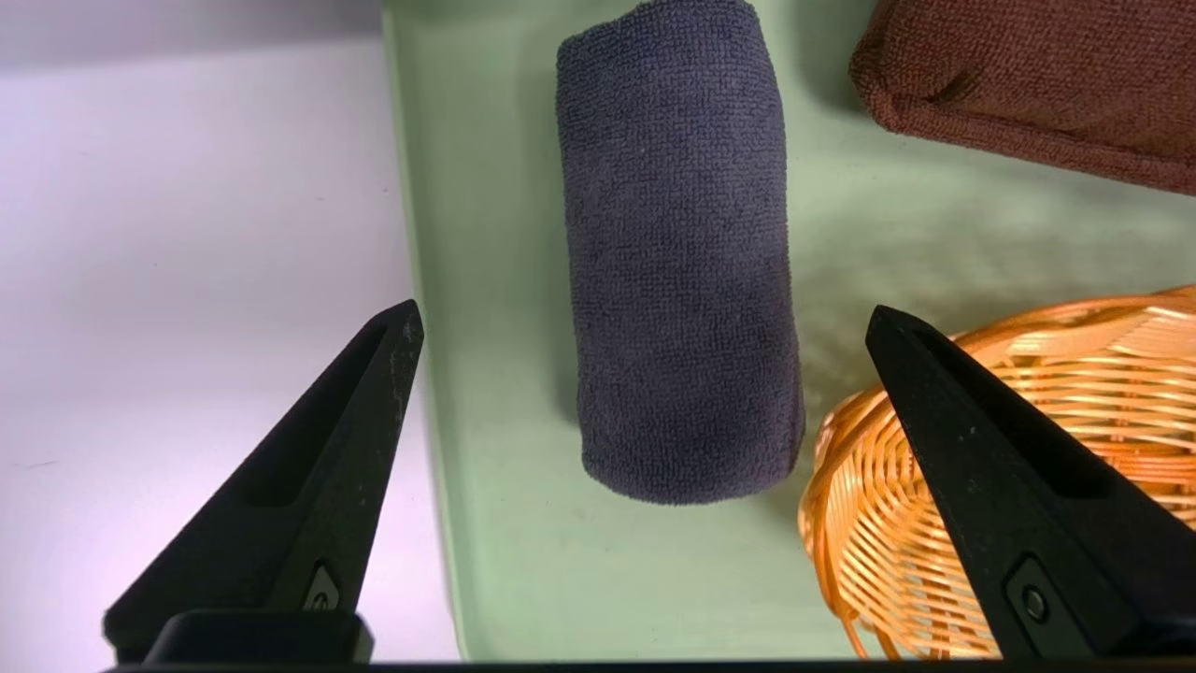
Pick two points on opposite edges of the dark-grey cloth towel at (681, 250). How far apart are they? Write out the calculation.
Physical size ~ 5.4 cm
Edge pixels: (570, 259), (787, 243)
Size in pixels = sqrt((787 - 570)**2 + (259 - 243)**2) = 218 px
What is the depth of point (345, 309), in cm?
19.4
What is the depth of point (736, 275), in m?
0.138
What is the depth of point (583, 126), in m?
0.144
